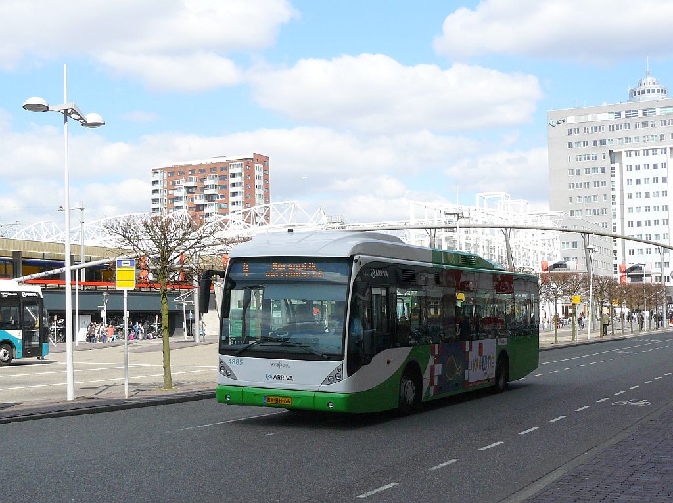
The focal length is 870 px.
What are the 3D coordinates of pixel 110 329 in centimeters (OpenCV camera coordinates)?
(-1655, 576, 6362)

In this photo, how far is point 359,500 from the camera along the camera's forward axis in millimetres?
8016

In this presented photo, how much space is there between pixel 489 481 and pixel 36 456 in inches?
217

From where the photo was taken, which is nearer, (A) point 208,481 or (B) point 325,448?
(A) point 208,481

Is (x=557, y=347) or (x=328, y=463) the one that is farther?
(x=557, y=347)

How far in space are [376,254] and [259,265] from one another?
1923 mm

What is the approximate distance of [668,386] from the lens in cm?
2148

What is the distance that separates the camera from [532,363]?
71.6 ft

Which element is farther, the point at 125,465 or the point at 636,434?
the point at 636,434

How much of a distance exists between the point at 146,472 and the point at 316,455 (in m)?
2.26

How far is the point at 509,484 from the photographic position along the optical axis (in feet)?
29.1

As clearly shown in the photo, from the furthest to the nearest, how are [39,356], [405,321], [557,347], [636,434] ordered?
[557,347] > [39,356] > [405,321] > [636,434]

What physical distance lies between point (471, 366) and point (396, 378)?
152 inches

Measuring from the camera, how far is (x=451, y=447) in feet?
37.6

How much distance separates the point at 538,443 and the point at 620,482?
129 inches

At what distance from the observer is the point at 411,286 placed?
15.1 metres

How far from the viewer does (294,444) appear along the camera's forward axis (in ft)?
38.2

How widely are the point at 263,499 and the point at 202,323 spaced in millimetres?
58265

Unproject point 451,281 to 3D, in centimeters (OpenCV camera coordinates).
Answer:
(226, 59, 1698)

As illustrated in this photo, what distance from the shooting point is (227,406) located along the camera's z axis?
17.4 metres

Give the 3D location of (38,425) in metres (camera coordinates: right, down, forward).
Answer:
(-4.83, 2.83, 14.06)

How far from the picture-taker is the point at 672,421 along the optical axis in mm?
13555

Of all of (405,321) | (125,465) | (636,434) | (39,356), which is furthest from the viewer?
(39,356)
